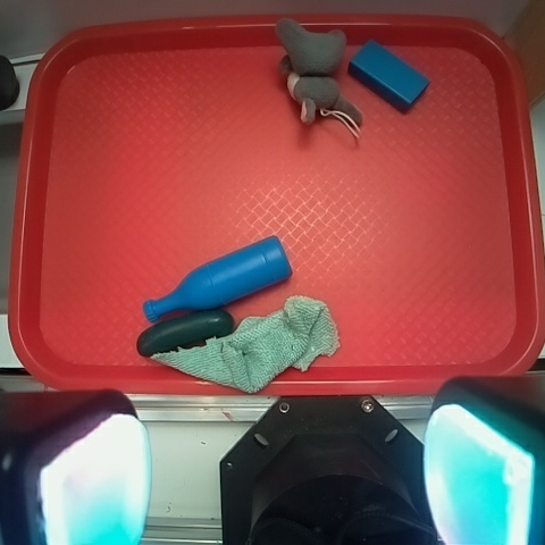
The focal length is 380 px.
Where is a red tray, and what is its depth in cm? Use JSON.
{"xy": [44, 204], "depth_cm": 30.5}
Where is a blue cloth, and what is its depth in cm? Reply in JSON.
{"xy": [260, 346], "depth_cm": 27.1}
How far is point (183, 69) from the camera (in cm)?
31.4
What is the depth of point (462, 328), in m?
0.290
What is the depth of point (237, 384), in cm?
26.9
